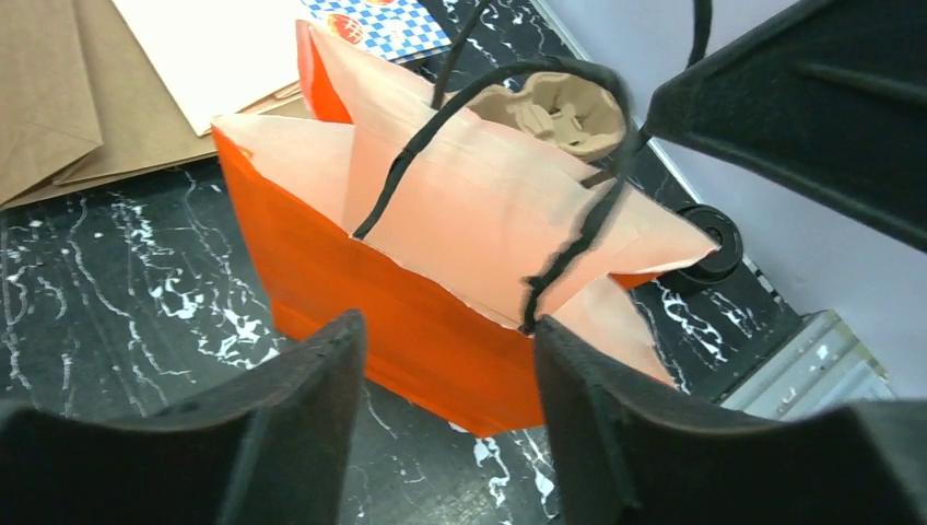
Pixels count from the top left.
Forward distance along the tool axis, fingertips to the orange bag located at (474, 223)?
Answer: Approx. 4.3 cm.
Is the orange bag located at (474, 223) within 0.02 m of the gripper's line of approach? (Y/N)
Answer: Y
